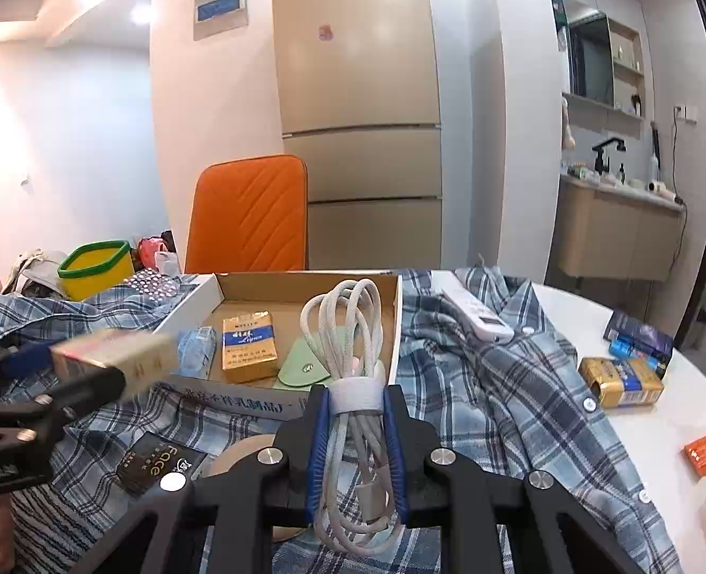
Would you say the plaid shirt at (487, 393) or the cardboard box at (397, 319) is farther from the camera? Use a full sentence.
Between the cardboard box at (397, 319) and the plaid shirt at (487, 393), the one that lies farther from the camera is the cardboard box.
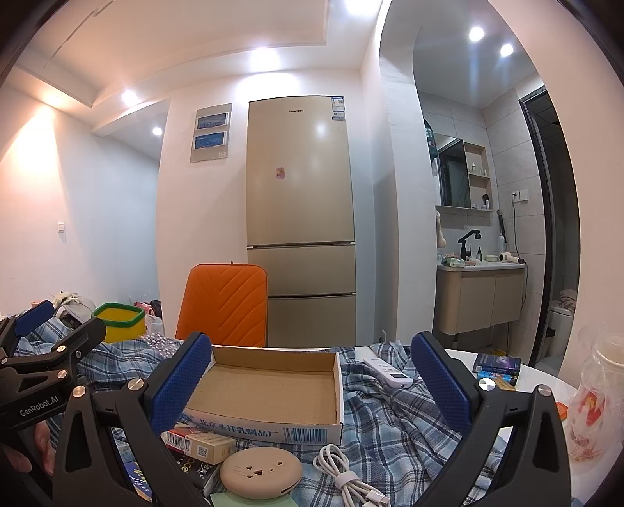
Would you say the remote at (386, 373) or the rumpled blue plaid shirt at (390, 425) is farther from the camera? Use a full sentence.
Between the rumpled blue plaid shirt at (390, 425) and the remote at (386, 373), the one that lies farther from the camera is the remote.
